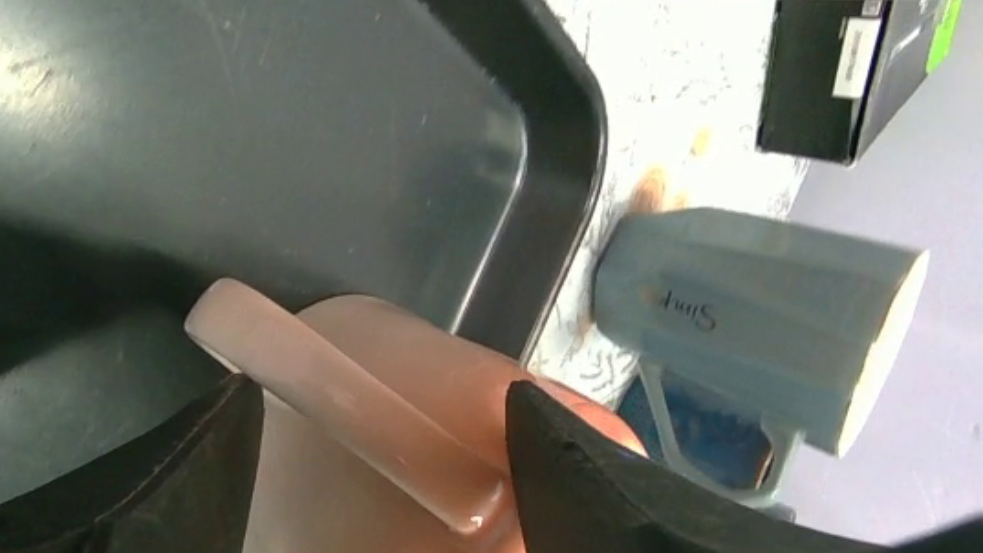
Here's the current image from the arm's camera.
Input: How far should the jaws open to grab the handle near [259, 337], in centimeters?
Output: The handle near [259, 337] measures 1.4 cm across.
Input: Quick one: depth of the white mug near [782, 317], in centimeters?
Output: Measured from the camera, the white mug near [782, 317] is 25.9 cm away.
Input: From the image, estimate how long the handle near [259, 337] really is. (in centimeters)
Output: The length of the handle near [259, 337] is about 7.1 cm.
